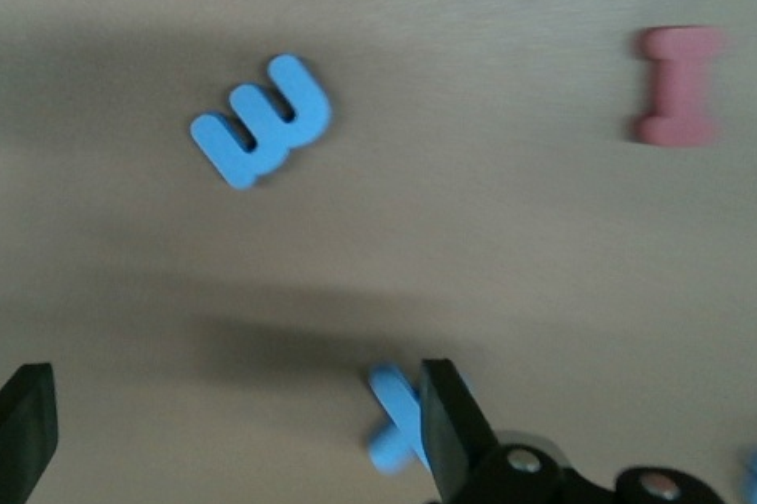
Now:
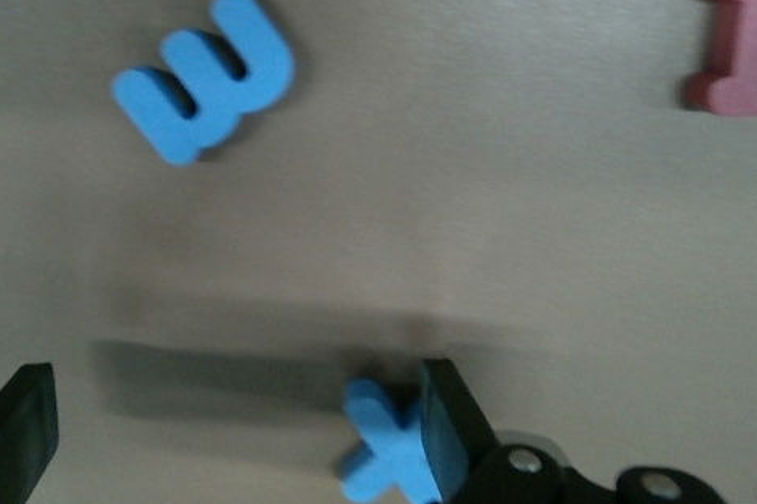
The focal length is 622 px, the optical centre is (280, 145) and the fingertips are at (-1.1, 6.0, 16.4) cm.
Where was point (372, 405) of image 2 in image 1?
[393, 385]
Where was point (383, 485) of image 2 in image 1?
[405, 455]
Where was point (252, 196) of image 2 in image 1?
[296, 212]
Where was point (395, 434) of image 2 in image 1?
[413, 411]
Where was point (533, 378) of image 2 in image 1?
[525, 364]
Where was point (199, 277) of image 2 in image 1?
[251, 278]
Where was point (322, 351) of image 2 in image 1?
[352, 340]
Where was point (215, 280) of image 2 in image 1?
[264, 281]
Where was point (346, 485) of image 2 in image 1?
[374, 453]
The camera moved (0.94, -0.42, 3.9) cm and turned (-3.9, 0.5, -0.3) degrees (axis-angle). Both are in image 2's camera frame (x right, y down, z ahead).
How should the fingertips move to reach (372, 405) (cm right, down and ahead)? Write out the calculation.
In image 1: (393, 385)
Lens distortion: small
Corrected for the turn = (393, 385) rotated by (3.9, -0.5, 0.3) degrees = (384, 338)
Shift in y = 338 - 405 = -67 px
Pixels from centre = 338 - 145 = 193 px
Depth = (focal length × move down - pixels from centre × move ahead) / shift = (622 × (-0.42) - 193 × 3.9) / (-67) = (-261.24 - 752.7) / (-67) = -1013.94 / (-67) = 15.1 cm
Right of the camera = (x - centre x) × depth / focal length = (372 - 280) × 15.1 / 622 = 2.2 cm
Down from the camera = (y - centre y) × depth / focal length = (405 - 145) × 15.1 / 622 = 6.3 cm
Offset = (right, down, depth) - fingertips = (2.2, 6.3, 15.1) - (-1.1, 6.0, 16.4) = (3.3, 0.3, -1.3) cm
Would the fingertips close on that exact spot? maybe
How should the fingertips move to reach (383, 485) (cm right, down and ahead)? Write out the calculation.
In image 1: (405, 455)
Lens distortion: small
Corrected for the turn = (405, 455) rotated by (3.9, -0.5, 0.3) degrees = (394, 404)
Shift in y = 404 - 485 = -81 px
Pixels from centre = 404 - 145 = 259 px
Depth = (focal length × move down - pixels from centre × move ahead) / shift = (622 × (-0.42) - 259 × 3.9) / (-81) = (-261.24 - 1010.1) / (-81) = -1271.34 / (-81) = 15.7 cm
Right of the camera = (x - centre x) × depth / focal length = (383 - 280) × 15.7 / 622 = 2.6 cm
Down from the camera = (y - centre y) × depth / focal length = (485 - 145) × 15.7 / 622 = 8.6 cm
Offset = (right, down, depth) - fingertips = (2.6, 8.6, 15.7) - (-1.1, 6.0, 16.4) = (3.7, 2.6, -0.7) cm
Would the fingertips close on that exact spot? no
